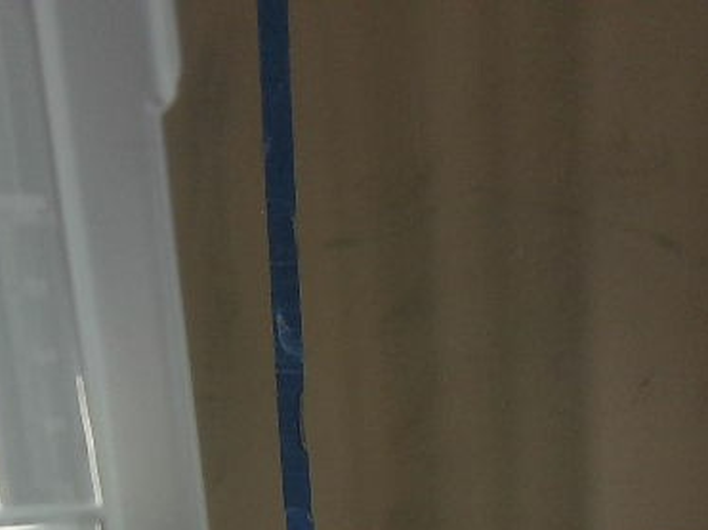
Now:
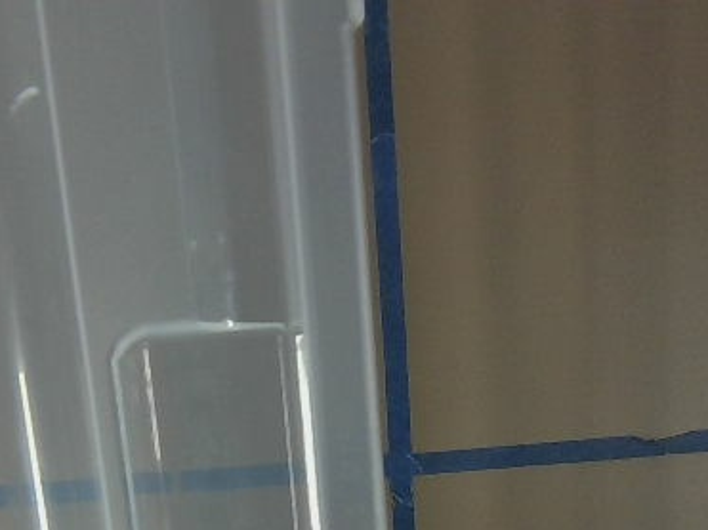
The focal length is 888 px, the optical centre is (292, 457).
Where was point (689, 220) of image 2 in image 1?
out of view
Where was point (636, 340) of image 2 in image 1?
out of view
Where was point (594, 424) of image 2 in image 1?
out of view
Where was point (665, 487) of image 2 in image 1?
out of view
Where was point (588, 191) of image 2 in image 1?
out of view
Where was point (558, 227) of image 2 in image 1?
out of view
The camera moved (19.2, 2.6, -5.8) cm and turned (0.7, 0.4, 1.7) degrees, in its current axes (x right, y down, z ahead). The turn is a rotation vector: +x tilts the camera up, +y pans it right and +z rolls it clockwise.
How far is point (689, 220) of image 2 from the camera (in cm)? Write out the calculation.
In image 1: out of view, so can't triangulate
Estimated depth ~ 36.7 cm
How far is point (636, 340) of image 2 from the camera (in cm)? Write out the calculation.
In image 1: out of view, so can't triangulate
Estimated depth ~ 37.7 cm
